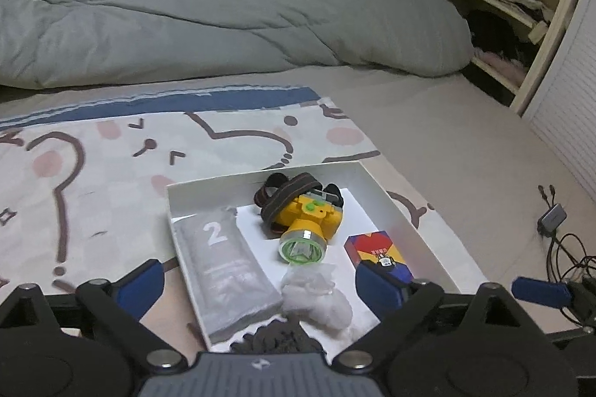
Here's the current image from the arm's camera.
the grey packet how wide
Options: 7.4 centimeters | 4.7 centimeters
7.4 centimeters
Find which of the grey duvet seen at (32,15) and the grey packet lies farther from the camera.
Options: the grey duvet | the grey packet
the grey duvet
Along the viewing direction, how far away is the shallow white box?
Options: 95.7 centimeters | 43.1 centimeters | 64.2 centimeters
43.1 centimeters
Distance from the grey duvet seen at (32,15) to the shallow white box seen at (370,209)?
Options: 36.2 centimeters | 70.9 centimeters
70.9 centimeters
